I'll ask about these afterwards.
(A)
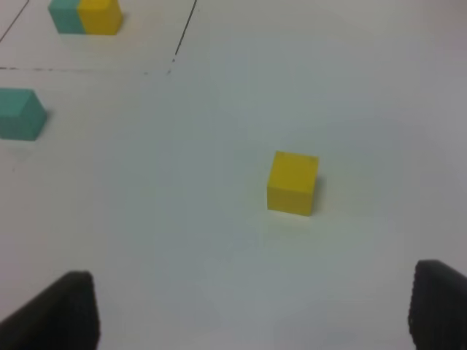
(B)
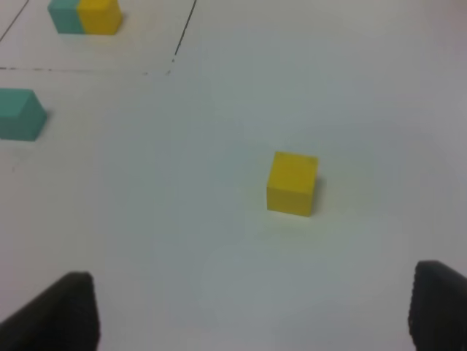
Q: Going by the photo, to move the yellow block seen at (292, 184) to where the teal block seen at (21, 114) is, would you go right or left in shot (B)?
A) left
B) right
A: A
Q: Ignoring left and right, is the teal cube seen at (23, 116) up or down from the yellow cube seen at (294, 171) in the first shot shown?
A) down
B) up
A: B
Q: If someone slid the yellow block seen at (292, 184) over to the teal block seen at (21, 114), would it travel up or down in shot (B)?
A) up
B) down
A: A
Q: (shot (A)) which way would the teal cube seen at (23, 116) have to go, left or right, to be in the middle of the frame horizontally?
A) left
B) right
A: B
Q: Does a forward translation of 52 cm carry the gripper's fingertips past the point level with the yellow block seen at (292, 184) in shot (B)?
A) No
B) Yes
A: B
